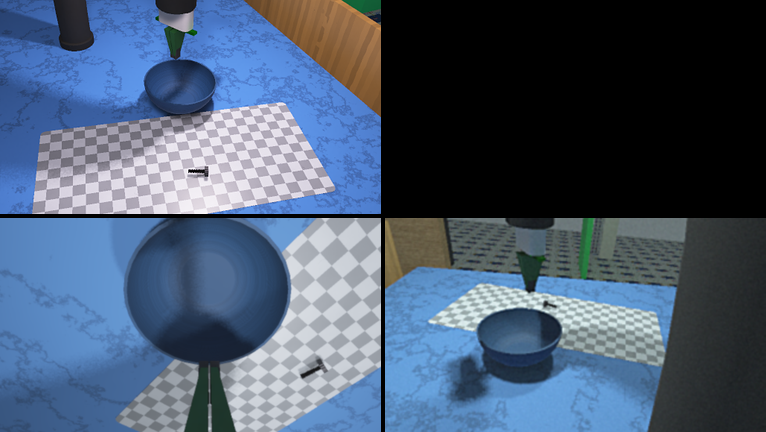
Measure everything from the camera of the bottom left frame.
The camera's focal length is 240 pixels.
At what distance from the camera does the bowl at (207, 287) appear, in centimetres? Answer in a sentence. The depth of the bowl at (207, 287) is 28.2 centimeters.
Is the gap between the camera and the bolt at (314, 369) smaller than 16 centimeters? no
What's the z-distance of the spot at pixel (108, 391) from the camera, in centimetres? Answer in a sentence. The spot at pixel (108, 391) has a depth from the camera of 39.0 centimeters.
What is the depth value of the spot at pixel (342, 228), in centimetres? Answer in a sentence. The range from the camera to the spot at pixel (342, 228) is 24.1 centimeters.
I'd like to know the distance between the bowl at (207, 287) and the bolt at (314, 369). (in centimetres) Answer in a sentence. Taking depth into account, the bowl at (207, 287) and the bolt at (314, 369) are 19.9 centimeters apart.
